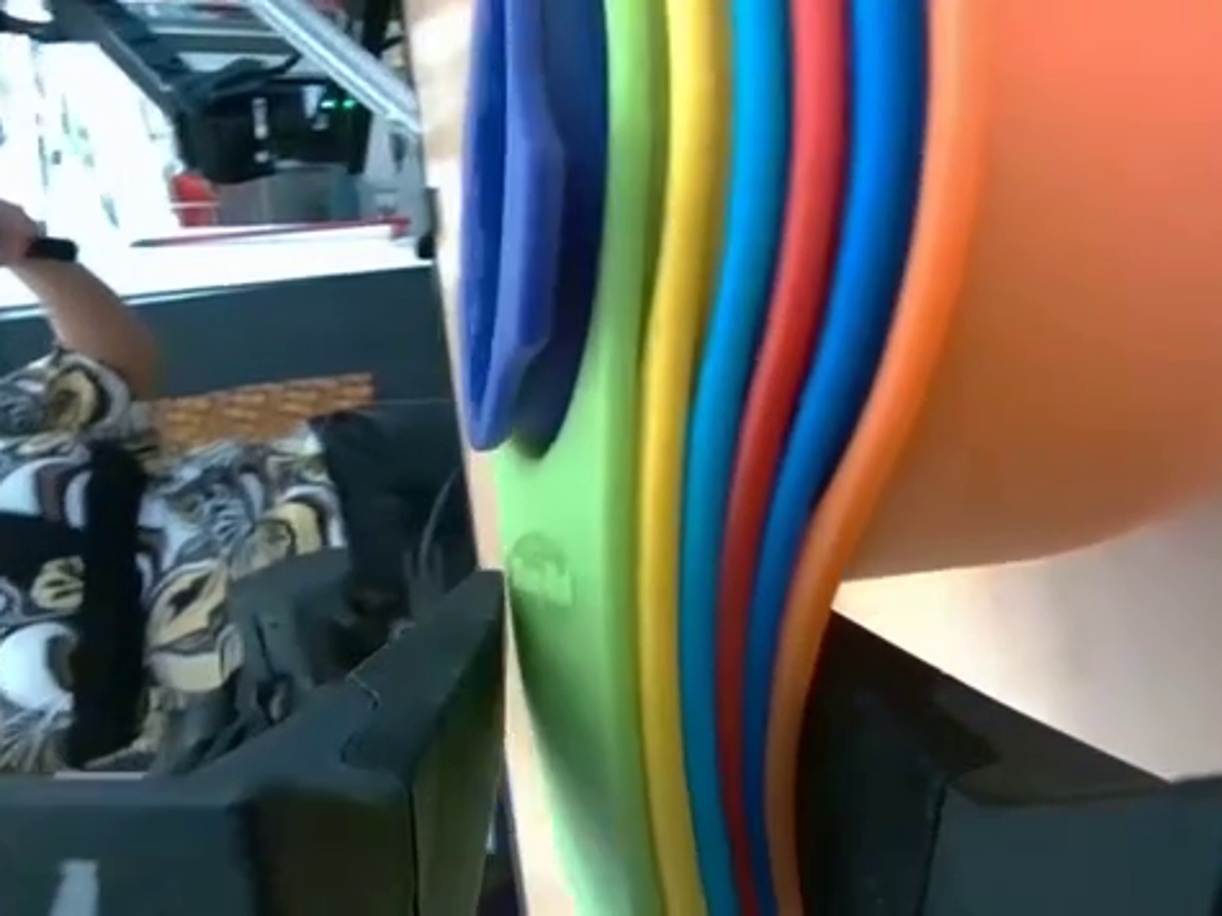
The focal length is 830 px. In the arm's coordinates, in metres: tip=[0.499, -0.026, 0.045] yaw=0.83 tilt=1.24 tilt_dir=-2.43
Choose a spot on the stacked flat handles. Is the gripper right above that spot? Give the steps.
Stacked flat handles: at (693, 631)
Going straight down, the gripper lands at: (920, 553)
Gap right in the image ≈ 0.036 m, ignoring height (the point only appears left of the landing spot because of the viewpoint)
Gap up in the image ≈ 0.013 m, ignoring height (the point only appears below the landing spot because of the viewpoint)
Image right, in the arm's axes = (cos(yaw), sin(yaw)) = (cos(0.83), sin(0.83)) = (0.675, 0.738)
Image up, in the arm's axes = (-sin(yaw), cos(yaw)) = (-0.738, 0.675)
Move = gap right × image right + gap up × image up = 0.036 × (0.675, 0.738) + 0.013 × (-0.738, 0.675) = (0.015, 0.035) m
Goal = tip + move = (0.499, -0.026) + (0.015, 0.035) = (0.514, 0.009) m
Length of the move = √(0.015² + 0.035²) = 0.038 m
Lined up (within 0.02 m)? 0.038 ≥ 0.02, so no
